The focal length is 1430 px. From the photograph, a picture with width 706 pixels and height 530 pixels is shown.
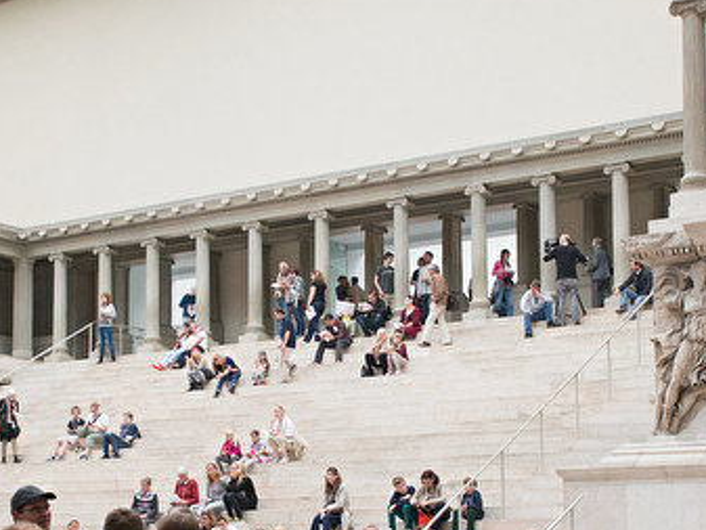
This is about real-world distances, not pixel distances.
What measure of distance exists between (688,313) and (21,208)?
101 ft

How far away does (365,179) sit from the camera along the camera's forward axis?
34239 mm

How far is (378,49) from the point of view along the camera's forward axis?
38602mm

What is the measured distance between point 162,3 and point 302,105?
6.56 meters

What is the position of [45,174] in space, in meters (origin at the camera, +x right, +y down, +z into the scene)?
(-9.50, -2.75, 44.84)

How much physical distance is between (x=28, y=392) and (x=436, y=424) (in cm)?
1447

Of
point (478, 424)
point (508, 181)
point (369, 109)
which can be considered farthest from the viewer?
point (369, 109)

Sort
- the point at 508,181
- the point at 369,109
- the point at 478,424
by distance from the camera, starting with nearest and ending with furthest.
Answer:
the point at 478,424 < the point at 508,181 < the point at 369,109

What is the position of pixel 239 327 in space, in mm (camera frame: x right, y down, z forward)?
(-3130, 1751, 39775)

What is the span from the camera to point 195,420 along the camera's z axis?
28.3 meters

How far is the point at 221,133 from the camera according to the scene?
41323 millimetres

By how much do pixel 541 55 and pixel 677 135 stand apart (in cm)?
654

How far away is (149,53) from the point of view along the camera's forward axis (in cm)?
4336

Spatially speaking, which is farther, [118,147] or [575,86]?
[118,147]

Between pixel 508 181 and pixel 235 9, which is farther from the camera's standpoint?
pixel 235 9

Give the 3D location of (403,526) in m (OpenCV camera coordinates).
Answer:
(0.69, 3.58, 19.41)

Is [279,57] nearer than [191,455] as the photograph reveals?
No

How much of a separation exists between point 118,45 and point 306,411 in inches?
809

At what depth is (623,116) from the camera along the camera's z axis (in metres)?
33.8

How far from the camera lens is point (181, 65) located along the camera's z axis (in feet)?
140

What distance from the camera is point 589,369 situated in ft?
81.2

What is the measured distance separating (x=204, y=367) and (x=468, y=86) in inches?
426

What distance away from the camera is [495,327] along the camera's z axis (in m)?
29.7
